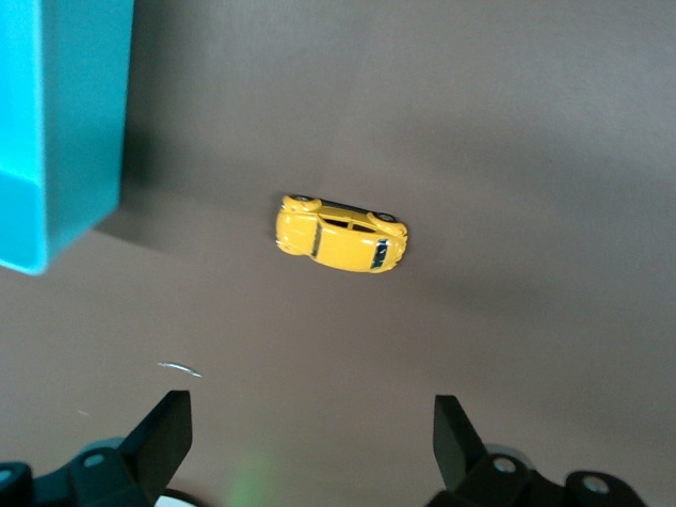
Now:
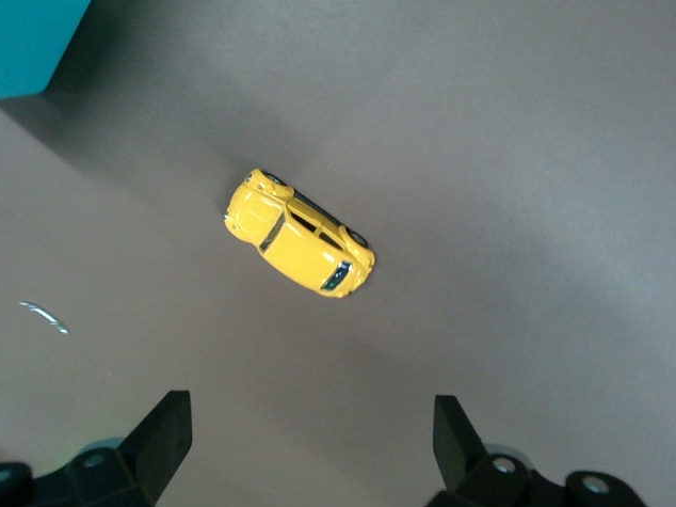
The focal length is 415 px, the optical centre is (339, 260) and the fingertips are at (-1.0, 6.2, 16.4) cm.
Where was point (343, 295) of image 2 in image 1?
[392, 266]
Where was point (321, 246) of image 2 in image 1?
[357, 235]
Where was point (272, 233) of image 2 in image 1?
[316, 240]
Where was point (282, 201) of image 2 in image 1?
[313, 213]
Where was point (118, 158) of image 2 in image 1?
[184, 230]
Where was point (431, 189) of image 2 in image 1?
[427, 153]
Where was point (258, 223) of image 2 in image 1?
[303, 237]
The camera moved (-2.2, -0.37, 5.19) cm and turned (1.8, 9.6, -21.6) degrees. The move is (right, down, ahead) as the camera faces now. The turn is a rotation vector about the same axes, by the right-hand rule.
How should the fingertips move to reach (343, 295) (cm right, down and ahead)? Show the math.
In image 1: (392, 266)
Lens distortion: small
Without the rotation = (392, 266) rotated by (-1.8, -9.6, 21.6) degrees = (315, 285)
Disparity in x = 315 − 343 = -28 px
Pixels from centre = 315 − 339 = -24 px
Depth = (focal length × move right − pixels from centre × move ahead) ÷ disparity = (415 × (-2.2) − (-24) × 5.19) ÷ (-28) = (-913 − (-124.56)) ÷ (-28) = -788.44 ÷ (-28) = 28.2 cm
Right of the camera = (x − centre x) × depth ÷ focal length = (343 − 339) × 28.2 ÷ 415 = 0.3 cm
Down from the camera = (y − centre y) × depth ÷ focal length = (295 − 260) × 28.2 ÷ 415 = 2.4 cm
Offset = (right, down, depth) − fingertips = (0.3, 2.4, 28.2) − (-1.0, 6.2, 16.4) = (1.3, -3.8, 11.8) cm
Between the fingers? no
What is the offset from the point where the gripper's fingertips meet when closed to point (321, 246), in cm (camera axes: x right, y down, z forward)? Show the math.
In image 1: (357, 235)
Lens distortion: small
Without the rotation = (357, 235) rotated by (-1.8, -9.6, 21.6) degrees = (294, 243)
Disparity in x = 294 − 321 = -27 px
Pixels from centre = 294 − 339 = -45 px
Depth = (focal length × move right − pixels from centre × move ahead) ÷ disparity = (415 × (-2.2) − (-45) × 5.19) ÷ (-27) = (-913 − (-233.55)) ÷ (-27) = -679.45 ÷ (-27) = 25.2 cm
Right of the camera = (x − centre x) × depth ÷ focal length = (321 − 339) × 25.2 ÷ 415 = -1.1 cm
Down from the camera = (y − centre y) × depth ÷ focal length = (246 − 260) × 25.2 ÷ 415 = -0.9 cm
Offset = (right, down, depth) − fingertips = (-1.1, -0.9, 25.2) − (-1.0, 6.2, 16.4) = (-0.1, -7.1, 8.8) cm
Between the fingers? no
